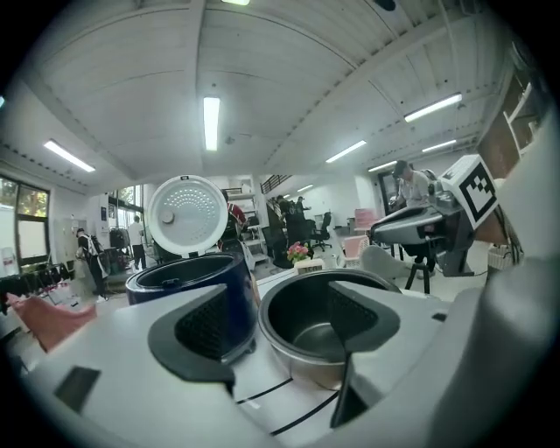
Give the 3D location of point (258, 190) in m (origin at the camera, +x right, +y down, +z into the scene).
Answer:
(-0.562, -0.899, 3.746)

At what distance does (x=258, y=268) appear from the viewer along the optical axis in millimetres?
2924

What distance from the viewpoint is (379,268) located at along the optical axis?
2.506 feet

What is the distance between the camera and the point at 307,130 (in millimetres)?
2486

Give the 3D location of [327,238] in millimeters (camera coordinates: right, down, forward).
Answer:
(1462, 510, 3711)

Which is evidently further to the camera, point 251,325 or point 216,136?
point 216,136

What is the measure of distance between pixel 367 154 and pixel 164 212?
536.0 cm

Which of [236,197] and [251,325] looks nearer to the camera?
[251,325]

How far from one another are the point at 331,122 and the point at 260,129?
1.46 meters

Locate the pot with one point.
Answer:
(324, 324)

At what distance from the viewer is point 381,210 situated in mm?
4655

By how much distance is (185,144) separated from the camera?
78.83 inches

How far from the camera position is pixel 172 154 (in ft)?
7.00

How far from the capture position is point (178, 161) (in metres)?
2.44

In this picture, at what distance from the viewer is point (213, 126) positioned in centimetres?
149.9

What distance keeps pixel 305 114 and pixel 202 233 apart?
2.63m

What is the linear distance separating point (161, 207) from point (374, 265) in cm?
120.1

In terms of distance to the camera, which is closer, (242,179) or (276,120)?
(276,120)
